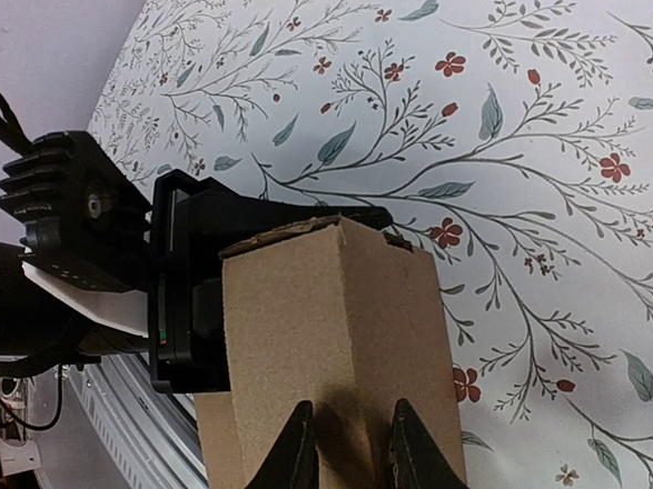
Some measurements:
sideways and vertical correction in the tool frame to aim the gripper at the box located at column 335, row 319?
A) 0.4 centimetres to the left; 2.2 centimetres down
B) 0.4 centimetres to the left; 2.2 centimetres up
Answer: B
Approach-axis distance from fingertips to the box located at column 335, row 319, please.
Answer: 1.5 centimetres
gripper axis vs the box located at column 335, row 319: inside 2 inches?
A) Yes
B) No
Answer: A
